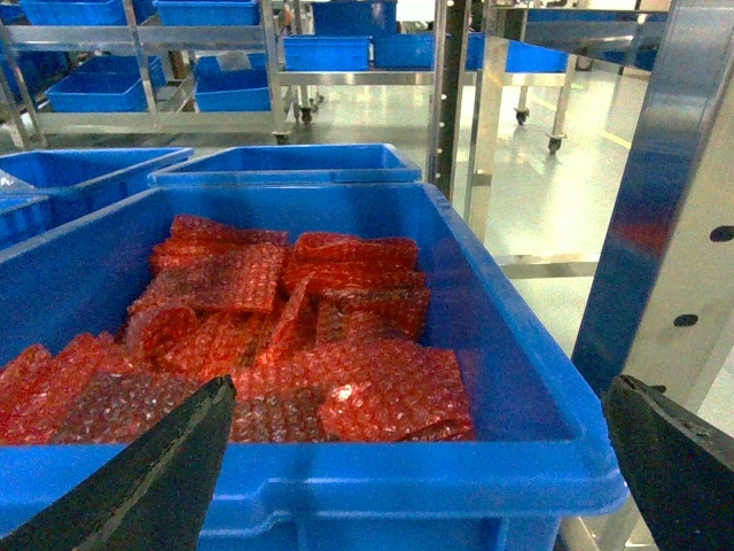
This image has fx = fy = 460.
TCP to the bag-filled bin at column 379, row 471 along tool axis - 15 millimeters
